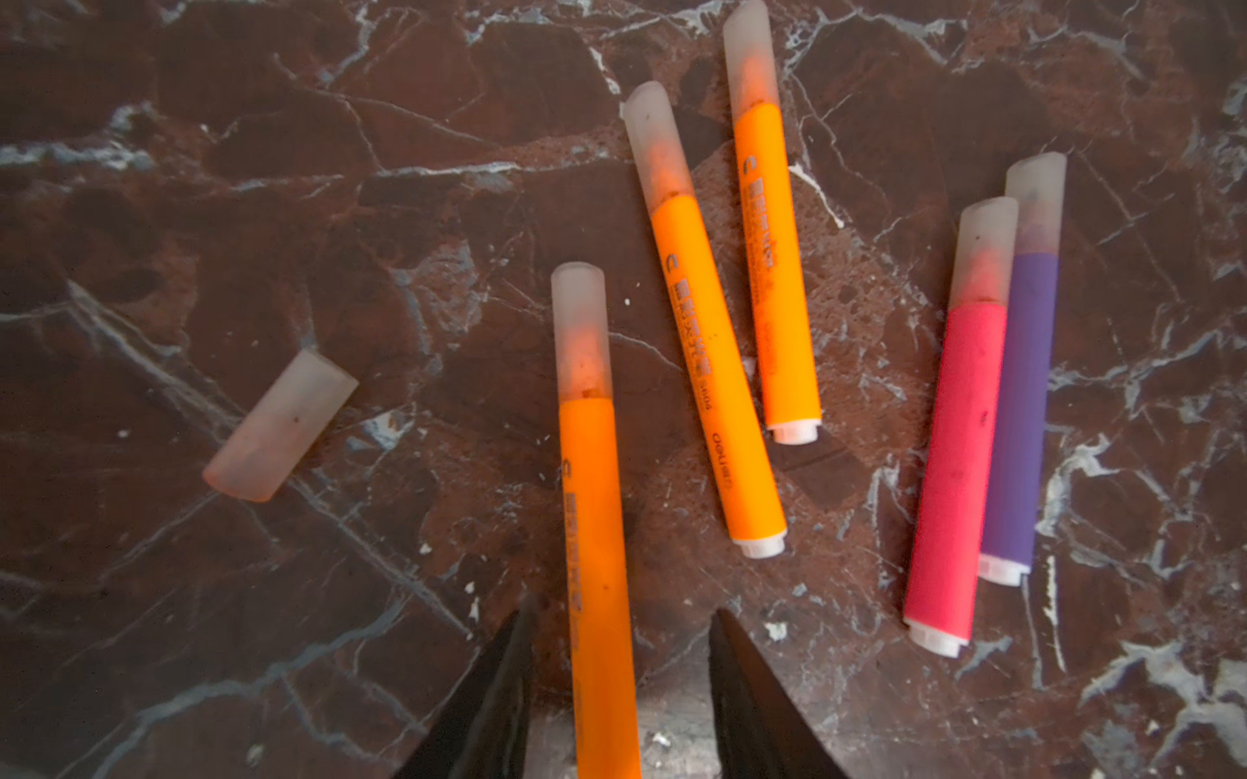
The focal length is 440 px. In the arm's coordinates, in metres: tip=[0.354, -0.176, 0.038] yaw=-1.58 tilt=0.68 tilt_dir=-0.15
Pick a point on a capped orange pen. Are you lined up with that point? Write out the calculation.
Capped orange pen: pixel (593, 539)
Where the gripper would land if lowered vertically: (610, 618)
Offset right in the picture ≈ -0.005 m
Offset up in the picture ≈ 0.018 m
Picture right, in the arm's axes = (cos(yaw), sin(yaw)) = (cos(-1.58), sin(-1.58)) = (-0.009, -1.000)
Picture up, in the arm's axes = (-sin(yaw), cos(yaw)) = (1.000, -0.009)
Move = offset right * picture right + offset up * picture up = -0.005 * (-0.009, -1.000) + 0.018 * (1.000, -0.009) = (0.018, 0.005) m
Goal = tip + move = (0.354, -0.176) + (0.018, 0.005) = (0.372, -0.171) m
Length of the move = sqrt(0.018^2 + 0.005^2) = 0.019 m
Lined up (within 0.02 m)? 0.019 < 0.02, so yes
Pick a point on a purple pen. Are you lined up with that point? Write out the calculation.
Purple pen: pixel (1021, 404)
Where the gripper would land if lowered vertically: (610, 618)
Offset right in the picture ≈ 0.125 m
Offset up in the picture ≈ 0.053 m
Picture right, in the arm's axes = (cos(yaw), sin(yaw)) = (cos(-1.58), sin(-1.58)) = (-0.009, -1.000)
Picture up, in the arm's axes = (-sin(yaw), cos(yaw)) = (1.000, -0.009)
Move = offset right * picture right + offset up * picture up = 0.125 * (-0.009, -1.000) + 0.053 * (1.000, -0.009) = (0.052, -0.125) m
Goal = tip + move = (0.354, -0.176) + (0.052, -0.125) = (0.406, -0.301) m
Length of the move = sqrt(0.052^2 + (-0.125)^2) = 0.135 m
Lined up (within 0.02 m)? 0.135 >= 0.02, so no
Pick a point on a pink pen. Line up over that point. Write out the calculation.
Pink pen: pixel (958, 458)
Where the gripper would land if lowered vertically: (610, 618)
Offset right in the picture ≈ 0.103 m
Offset up in the picture ≈ 0.038 m
Picture right, in the arm's axes = (cos(yaw), sin(yaw)) = (cos(-1.58), sin(-1.58)) = (-0.009, -1.000)
Picture up, in the arm's axes = (-sin(yaw), cos(yaw)) = (1.000, -0.009)
Move = offset right * picture right + offset up * picture up = 0.103 * (-0.009, -1.000) + 0.038 * (1.000, -0.009) = (0.037, -0.103) m
Goal = tip + move = (0.354, -0.176) + (0.037, -0.103) = (0.391, -0.279) m
Length of the move = sqrt(0.037^2 + (-0.103)^2) = 0.109 m
Lined up to begin with (within 0.02 m)? 0.109 >= 0.02, so no
